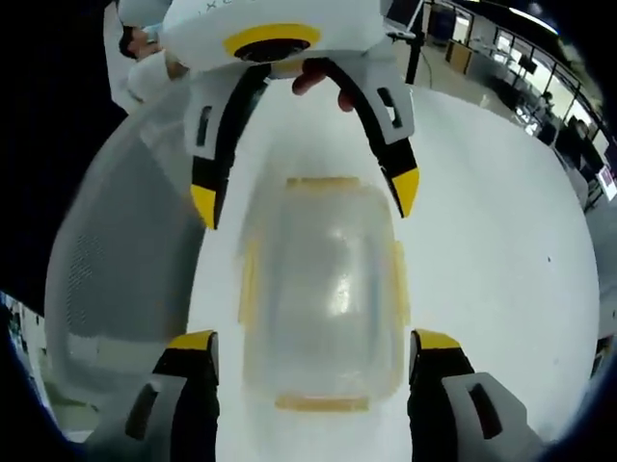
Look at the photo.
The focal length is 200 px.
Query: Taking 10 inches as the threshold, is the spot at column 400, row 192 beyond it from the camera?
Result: no
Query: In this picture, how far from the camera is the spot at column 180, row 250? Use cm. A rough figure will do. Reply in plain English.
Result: Seen from the camera, the spot at column 180, row 250 lies at a depth of 24 centimeters.
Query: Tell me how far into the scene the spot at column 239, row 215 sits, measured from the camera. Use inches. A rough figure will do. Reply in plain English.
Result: From where the picture was taken, the spot at column 239, row 215 is about 10 inches away.
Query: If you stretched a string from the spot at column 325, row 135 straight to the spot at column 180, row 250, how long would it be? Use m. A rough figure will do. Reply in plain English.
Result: The real-world distance between the spot at column 325, row 135 and the spot at column 180, row 250 is approximately 0.28 meters.
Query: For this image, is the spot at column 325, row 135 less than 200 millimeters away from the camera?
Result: no
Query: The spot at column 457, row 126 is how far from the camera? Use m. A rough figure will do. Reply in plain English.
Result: The spot at column 457, row 126 is at a depth of 0.31 meters.
